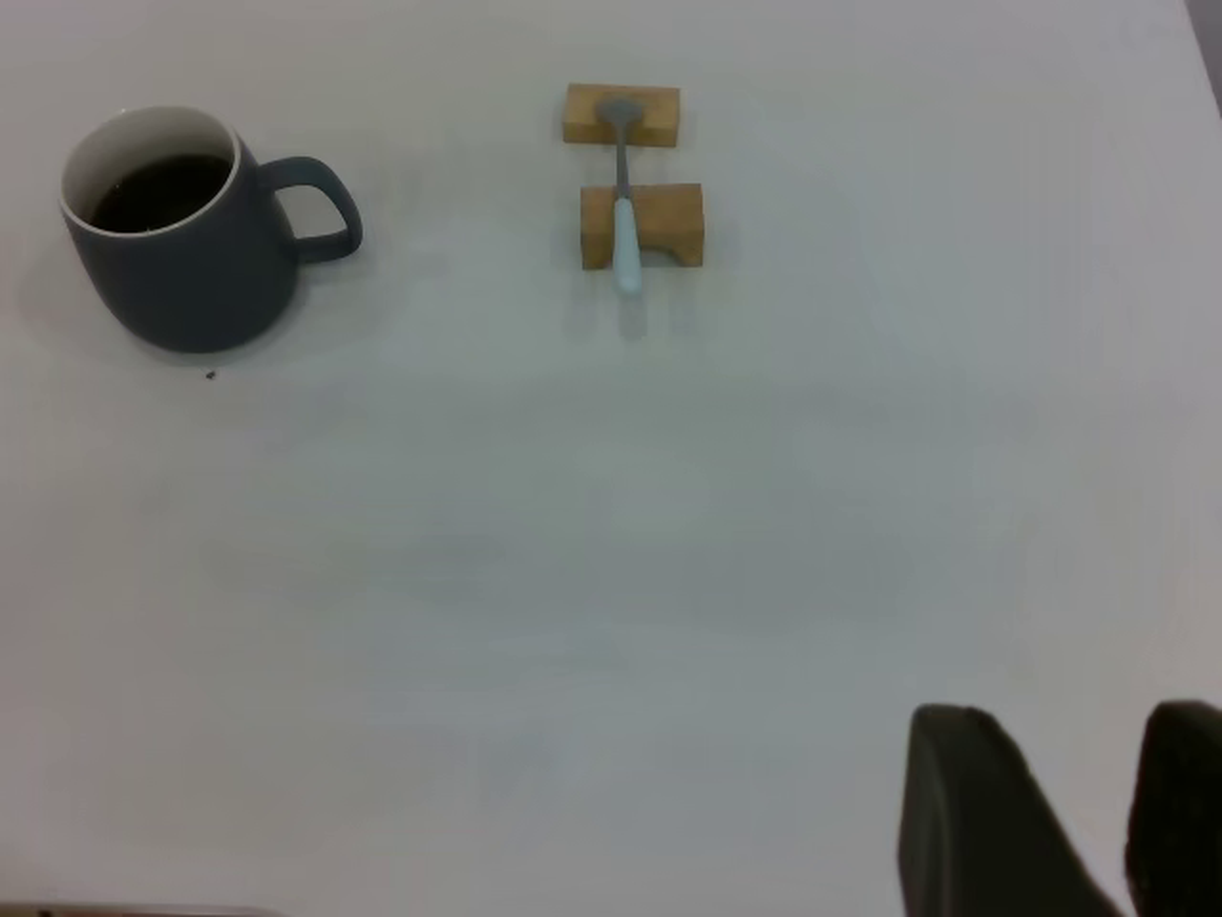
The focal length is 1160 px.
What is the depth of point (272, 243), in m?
0.56
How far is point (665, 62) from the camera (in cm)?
67.0
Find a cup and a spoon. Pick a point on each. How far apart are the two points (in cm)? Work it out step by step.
Cup: pixel (182, 270), depth ≈ 52.5 cm
Spoon: pixel (625, 214), depth ≈ 57.5 cm
Offset across the image ≈ 20.3 cm
Depth offset = 57.5 - 52.5 = 5.0 cm
Straight-line distance = sqrt(offset across the image^2 + depth offset^2) = sqrt(20.3^2 + 5.0^2) = 20.9 cm
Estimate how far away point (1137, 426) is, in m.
0.56
